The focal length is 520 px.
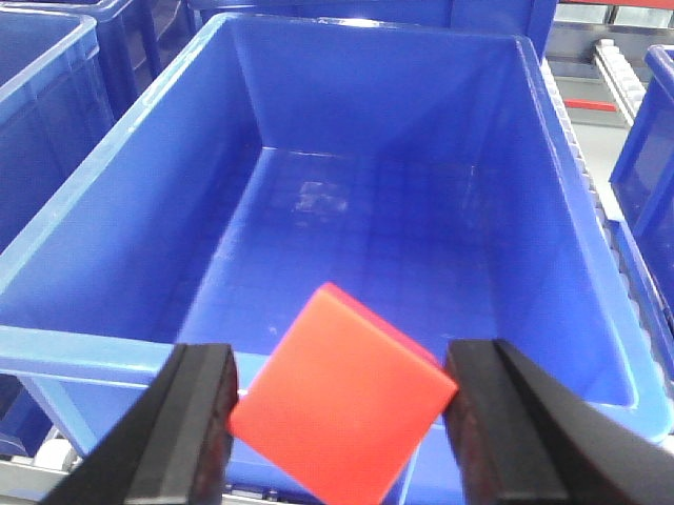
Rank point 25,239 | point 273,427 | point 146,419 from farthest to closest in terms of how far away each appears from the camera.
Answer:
point 25,239 > point 273,427 > point 146,419

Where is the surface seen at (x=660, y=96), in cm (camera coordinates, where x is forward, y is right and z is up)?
(56.1, 34.8, 14.9)

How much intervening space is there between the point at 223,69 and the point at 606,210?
1.556 ft

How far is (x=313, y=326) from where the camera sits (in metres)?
0.105

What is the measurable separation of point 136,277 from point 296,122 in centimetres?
32.6

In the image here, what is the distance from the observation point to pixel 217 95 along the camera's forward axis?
22.86 inches

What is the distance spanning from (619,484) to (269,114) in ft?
2.131

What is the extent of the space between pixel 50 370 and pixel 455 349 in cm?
22.9

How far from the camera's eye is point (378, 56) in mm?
608

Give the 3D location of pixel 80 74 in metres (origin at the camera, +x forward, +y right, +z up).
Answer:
(0.556, -0.272, 0.171)

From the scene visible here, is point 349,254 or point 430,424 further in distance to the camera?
point 349,254

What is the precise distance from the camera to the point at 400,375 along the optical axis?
0.103 m

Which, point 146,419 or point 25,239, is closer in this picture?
point 146,419

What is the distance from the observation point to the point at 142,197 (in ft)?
1.400

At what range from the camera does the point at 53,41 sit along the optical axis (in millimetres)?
591

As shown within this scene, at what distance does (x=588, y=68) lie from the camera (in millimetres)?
1132

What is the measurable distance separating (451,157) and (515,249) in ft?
0.783

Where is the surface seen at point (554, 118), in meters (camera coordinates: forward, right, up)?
(0.443, 0.184, 0.099)

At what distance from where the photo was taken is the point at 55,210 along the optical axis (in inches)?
13.04

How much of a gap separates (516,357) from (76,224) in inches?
12.50

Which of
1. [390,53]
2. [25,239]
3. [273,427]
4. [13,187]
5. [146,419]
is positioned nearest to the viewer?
[146,419]

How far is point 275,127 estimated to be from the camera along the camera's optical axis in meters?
0.684

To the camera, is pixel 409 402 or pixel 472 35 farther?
pixel 472 35
